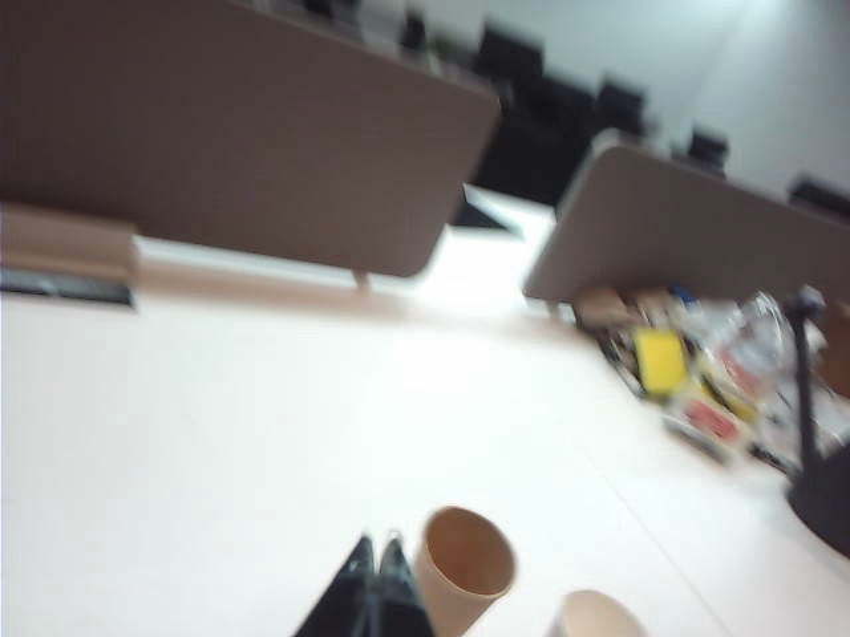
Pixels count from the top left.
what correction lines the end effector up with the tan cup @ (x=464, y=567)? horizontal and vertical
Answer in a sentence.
In the wrist camera view, aligning the jaws with the tan cup @ (x=464, y=567) takes a move of 2.8 centimetres to the right and 30.5 centimetres down.
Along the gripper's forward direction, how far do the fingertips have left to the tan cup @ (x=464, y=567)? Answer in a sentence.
The fingertips would come level with the tan cup @ (x=464, y=567) after a forward move of 24.4 centimetres.
